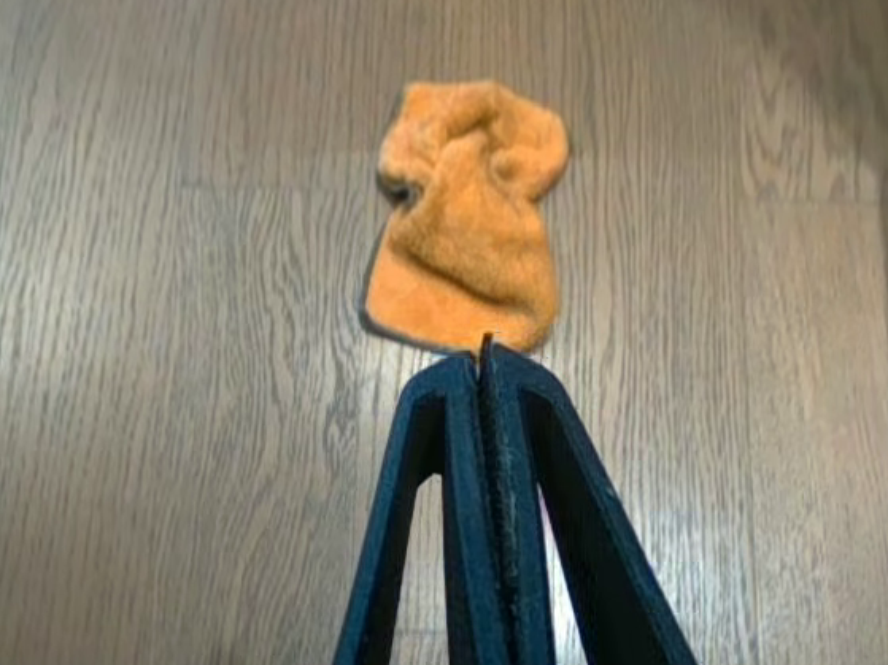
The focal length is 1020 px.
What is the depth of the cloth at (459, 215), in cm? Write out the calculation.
Physical span ≈ 10.1 cm
Opposite edges: (390, 212), (545, 220)
Span in pixels = √((545 − 390)² + (220 − 212)²) = 155 px
Distance from the camera = focal length × physical span / span in pixels = 1020 × 10.1 / 155 = 66.5 cm
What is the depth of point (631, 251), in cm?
68.4
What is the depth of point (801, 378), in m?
0.662
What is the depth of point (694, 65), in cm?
71.9
